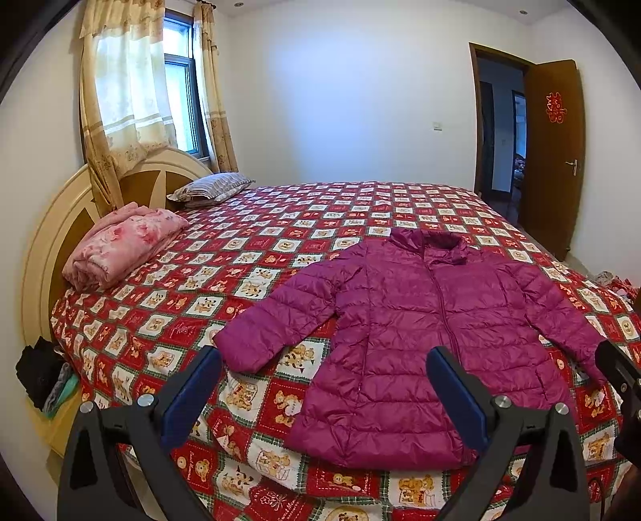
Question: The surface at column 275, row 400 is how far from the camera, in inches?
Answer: 13.1

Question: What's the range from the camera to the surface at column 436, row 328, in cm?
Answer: 39.3

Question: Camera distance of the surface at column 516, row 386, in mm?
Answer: 257

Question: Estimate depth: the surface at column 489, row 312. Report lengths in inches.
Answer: 15.5

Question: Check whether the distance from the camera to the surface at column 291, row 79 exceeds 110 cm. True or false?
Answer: True

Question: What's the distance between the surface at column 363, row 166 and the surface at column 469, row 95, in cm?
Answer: 141.7

